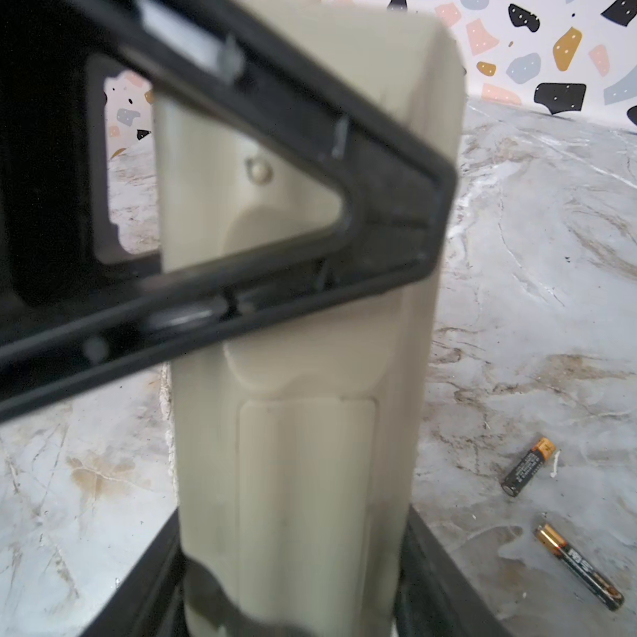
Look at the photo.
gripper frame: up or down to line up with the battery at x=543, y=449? down
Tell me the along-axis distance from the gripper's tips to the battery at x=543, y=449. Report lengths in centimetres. 10.7cm
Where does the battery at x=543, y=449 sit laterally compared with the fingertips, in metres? 0.164m right
